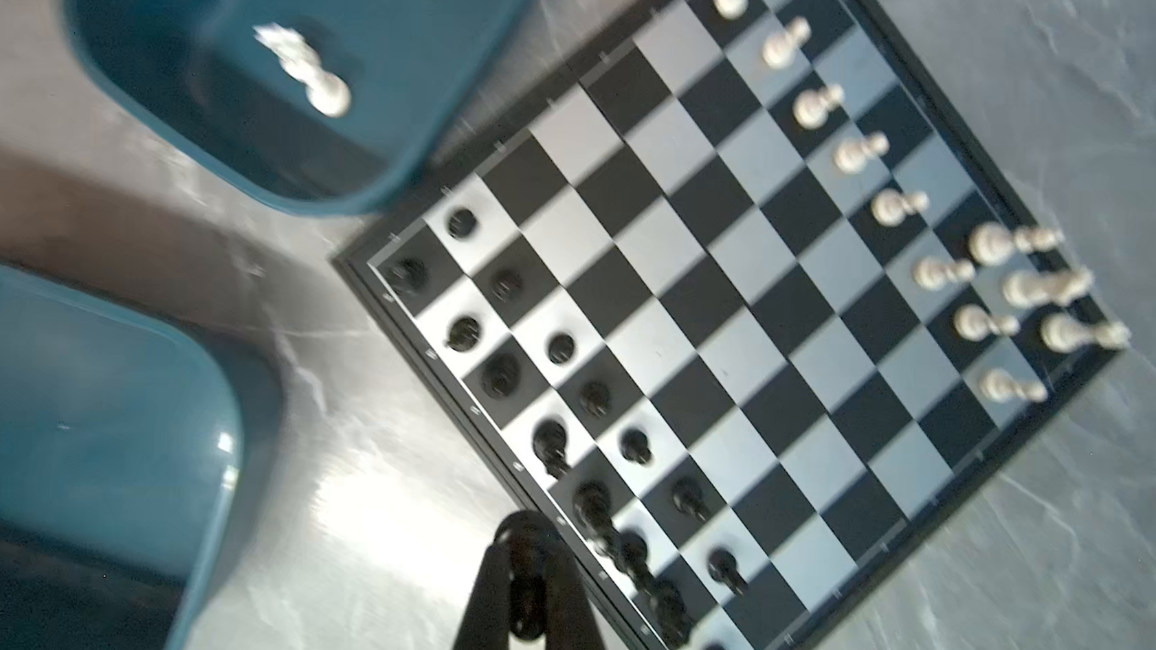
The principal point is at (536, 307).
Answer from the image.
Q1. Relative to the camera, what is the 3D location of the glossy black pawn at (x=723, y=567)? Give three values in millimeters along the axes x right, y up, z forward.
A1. (104, -131, 245)

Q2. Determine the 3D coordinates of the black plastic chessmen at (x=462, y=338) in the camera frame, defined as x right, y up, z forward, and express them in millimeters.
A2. (-33, -17, 239)

